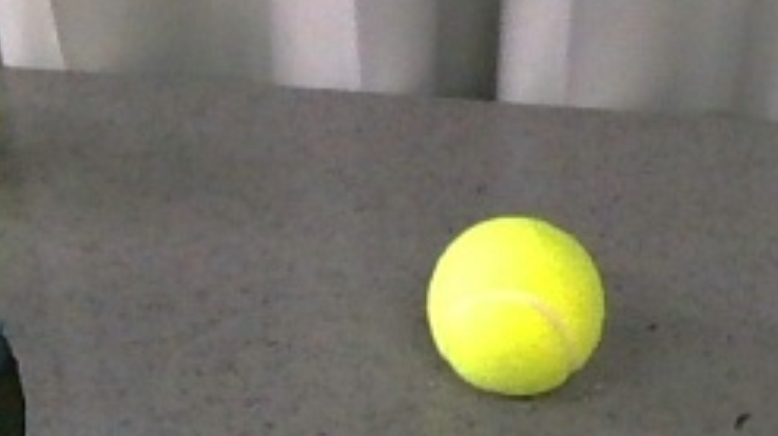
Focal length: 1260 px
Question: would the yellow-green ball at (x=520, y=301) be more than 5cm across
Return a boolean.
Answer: true

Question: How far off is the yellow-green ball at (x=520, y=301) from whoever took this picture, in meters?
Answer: 0.45m

